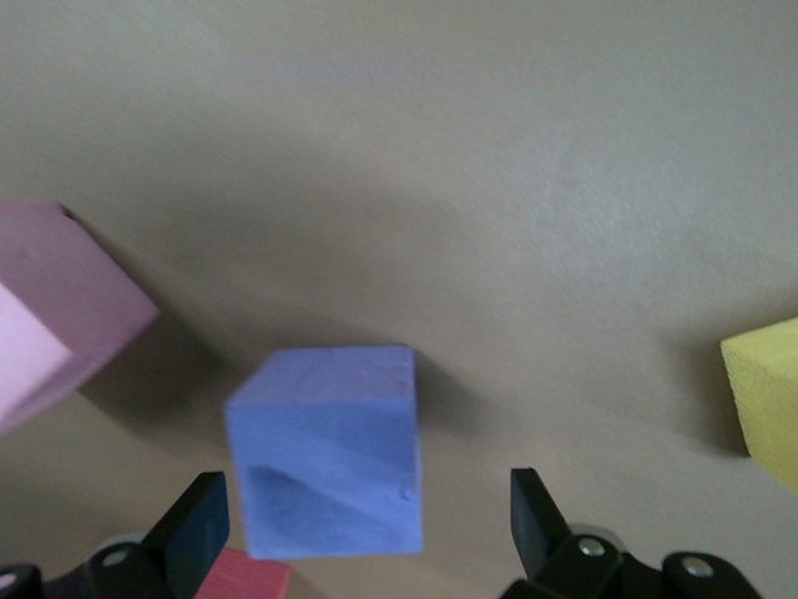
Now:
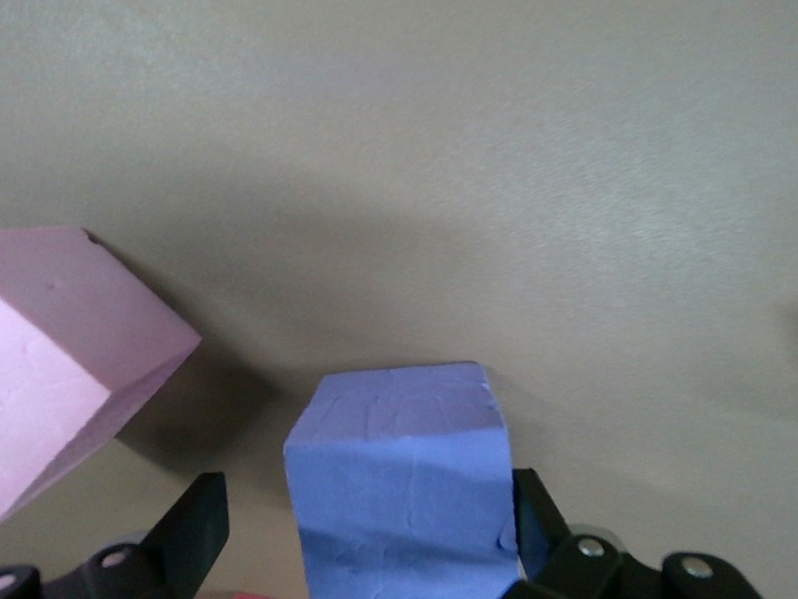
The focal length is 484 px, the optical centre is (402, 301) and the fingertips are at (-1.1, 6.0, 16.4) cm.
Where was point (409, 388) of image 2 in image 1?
[342, 364]
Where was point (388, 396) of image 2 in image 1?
[323, 369]
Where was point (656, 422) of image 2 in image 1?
[546, 417]
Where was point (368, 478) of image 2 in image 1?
[295, 435]
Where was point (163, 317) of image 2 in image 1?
[127, 290]
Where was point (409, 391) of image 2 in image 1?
[342, 366]
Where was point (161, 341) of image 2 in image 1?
[122, 311]
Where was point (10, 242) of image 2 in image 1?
out of view
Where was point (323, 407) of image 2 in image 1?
[265, 376]
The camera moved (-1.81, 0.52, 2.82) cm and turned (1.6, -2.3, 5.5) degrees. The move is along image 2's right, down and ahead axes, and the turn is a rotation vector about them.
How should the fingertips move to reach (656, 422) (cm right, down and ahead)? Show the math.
Match in image 1: (546, 417)
Lens distortion: small
Without the rotation = (546, 417) rotated by (-1.6, 2.3, -5.5) degrees = (580, 417)
Parallax in x = 580 - 656 = -76 px
Pixels from centre = 580 - 402 = 178 px
Depth = (focal length × move right - pixels from centre × move ahead) / parallax = (484 × (-1.81) - 178 × 2.82) / (-76) = (-876.04 - 501.96) / (-76) = -1378 / (-76) = 18.1 cm
Right of the camera ≈ 9.6 cm
Down from the camera ≈ 4.6 cm
Offset = (right, down, depth) - fingertips = (9.6, 4.6, 18.1) - (-1.1, 6.0, 16.4) = (10.7, -1.4, 1.7) cm
Is that point where the fingertips would close? no
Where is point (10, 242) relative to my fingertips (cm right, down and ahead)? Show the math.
Match in image 1: out of view, so can't triangulate
Depth ≈ 14.5 cm
Right of the camera ≈ -11.9 cm
Down from the camera ≈ -1.8 cm
Offset = (right, down, depth) - fingertips = (-11.9, -1.8, 14.5) - (-1.1, 6.0, 16.4) = (-10.8, -7.8, -1.9) cm
Is that point where the fingertips would close? no
